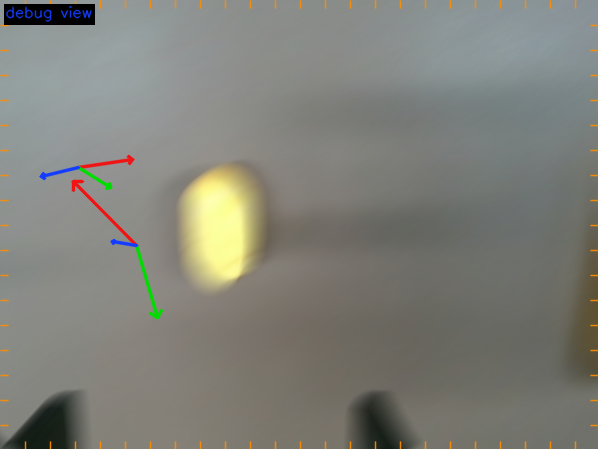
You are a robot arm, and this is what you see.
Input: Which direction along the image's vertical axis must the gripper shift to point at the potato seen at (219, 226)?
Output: up
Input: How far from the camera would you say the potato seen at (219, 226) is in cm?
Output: 35.8 centimetres
